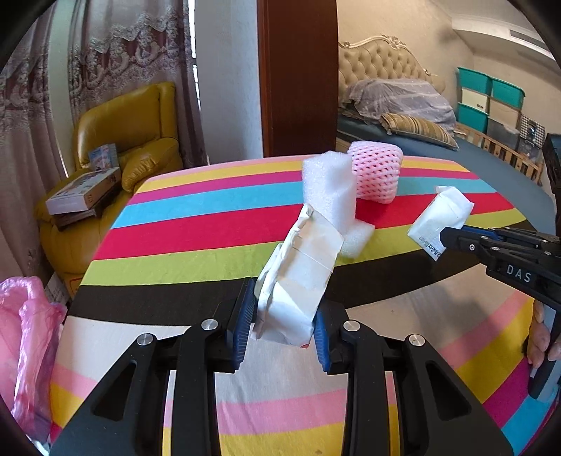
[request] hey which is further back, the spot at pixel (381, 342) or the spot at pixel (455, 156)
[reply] spot at pixel (455, 156)
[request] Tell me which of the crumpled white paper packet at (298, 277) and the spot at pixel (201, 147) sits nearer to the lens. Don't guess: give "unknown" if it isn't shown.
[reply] crumpled white paper packet at (298, 277)
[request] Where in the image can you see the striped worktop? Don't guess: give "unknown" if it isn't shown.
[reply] (209, 224)
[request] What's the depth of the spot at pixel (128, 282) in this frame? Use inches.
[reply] 7.0
